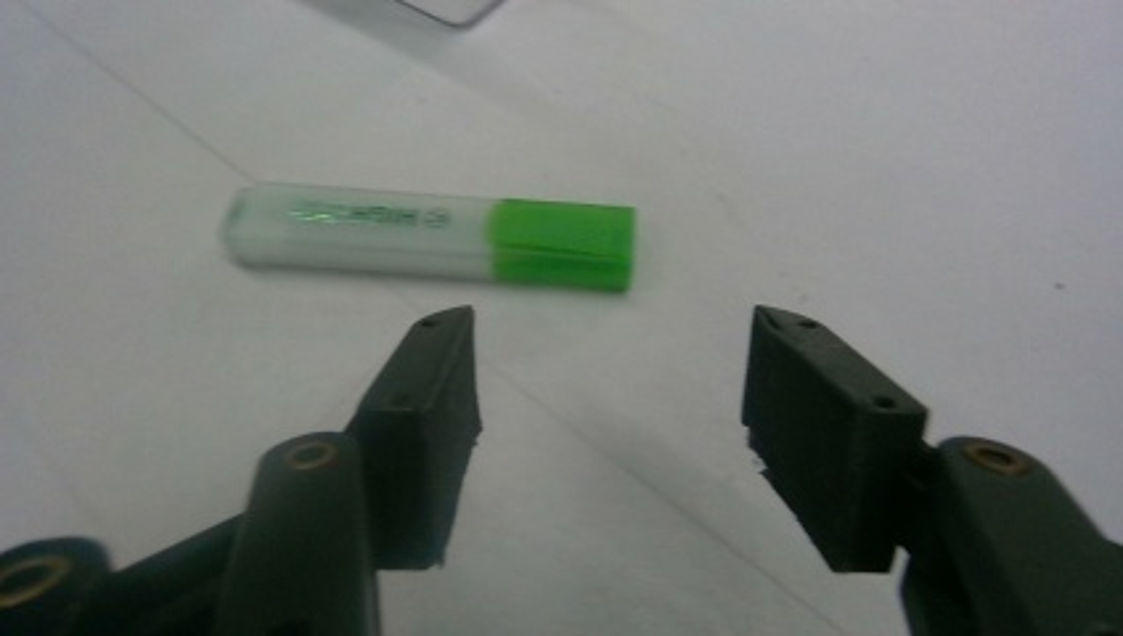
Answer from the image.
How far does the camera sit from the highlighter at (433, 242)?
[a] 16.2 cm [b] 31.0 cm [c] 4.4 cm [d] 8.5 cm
[a] 16.2 cm
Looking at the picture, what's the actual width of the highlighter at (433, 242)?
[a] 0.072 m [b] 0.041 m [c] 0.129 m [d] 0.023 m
[d] 0.023 m
